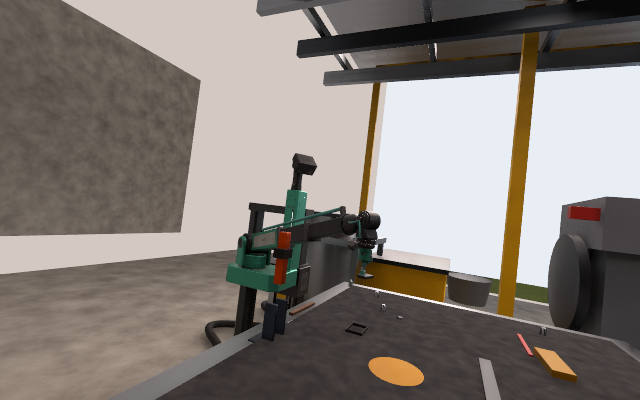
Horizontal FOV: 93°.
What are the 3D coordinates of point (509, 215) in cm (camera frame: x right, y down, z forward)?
(273.1, 22.3, 439.3)

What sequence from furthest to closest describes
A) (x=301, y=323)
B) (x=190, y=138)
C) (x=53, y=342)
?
(x=190, y=138), (x=53, y=342), (x=301, y=323)

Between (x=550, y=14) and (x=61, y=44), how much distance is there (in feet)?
30.266

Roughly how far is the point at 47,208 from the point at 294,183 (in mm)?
7820

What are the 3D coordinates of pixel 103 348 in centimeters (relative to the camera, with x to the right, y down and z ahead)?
(-168.5, 115.6, 237.2)

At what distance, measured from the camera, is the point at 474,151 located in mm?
6584

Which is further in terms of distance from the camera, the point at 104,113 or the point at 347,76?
the point at 104,113

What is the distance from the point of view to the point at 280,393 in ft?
2.155

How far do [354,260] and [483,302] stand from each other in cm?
232.1

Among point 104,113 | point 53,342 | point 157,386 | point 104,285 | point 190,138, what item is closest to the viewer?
point 157,386

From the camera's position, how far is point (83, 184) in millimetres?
7431

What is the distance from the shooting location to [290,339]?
932 mm

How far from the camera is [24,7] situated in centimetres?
616.7

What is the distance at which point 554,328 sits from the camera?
4.570 ft

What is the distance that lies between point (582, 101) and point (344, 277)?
21.216 feet

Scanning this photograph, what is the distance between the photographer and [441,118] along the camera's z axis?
22.674 feet

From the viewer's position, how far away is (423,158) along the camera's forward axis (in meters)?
7.000

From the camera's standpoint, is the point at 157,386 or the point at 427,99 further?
the point at 427,99

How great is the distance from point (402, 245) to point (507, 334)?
5.959 m

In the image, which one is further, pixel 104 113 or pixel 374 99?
pixel 104 113

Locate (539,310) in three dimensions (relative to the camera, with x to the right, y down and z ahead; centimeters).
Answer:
(377.0, 189.8, 523.6)

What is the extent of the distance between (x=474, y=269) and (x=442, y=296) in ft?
14.715

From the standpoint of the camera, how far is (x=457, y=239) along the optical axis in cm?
658.0
